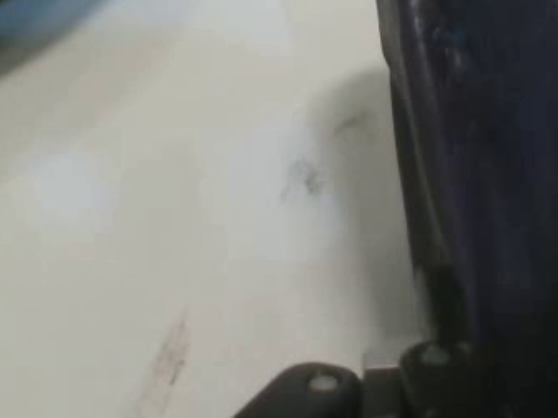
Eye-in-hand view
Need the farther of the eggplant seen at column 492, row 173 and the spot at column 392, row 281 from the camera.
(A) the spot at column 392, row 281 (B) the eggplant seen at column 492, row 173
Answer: (A) the spot at column 392, row 281
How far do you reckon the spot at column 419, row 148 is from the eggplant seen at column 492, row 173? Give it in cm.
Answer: 1.4 cm
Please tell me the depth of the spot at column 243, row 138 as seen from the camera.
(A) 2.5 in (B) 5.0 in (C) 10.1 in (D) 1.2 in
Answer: (C) 10.1 in
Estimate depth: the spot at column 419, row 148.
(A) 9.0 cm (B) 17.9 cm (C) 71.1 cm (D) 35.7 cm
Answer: (B) 17.9 cm
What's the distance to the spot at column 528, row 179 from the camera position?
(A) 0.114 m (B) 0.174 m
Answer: (B) 0.174 m
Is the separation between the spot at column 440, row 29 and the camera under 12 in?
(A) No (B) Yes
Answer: (B) Yes
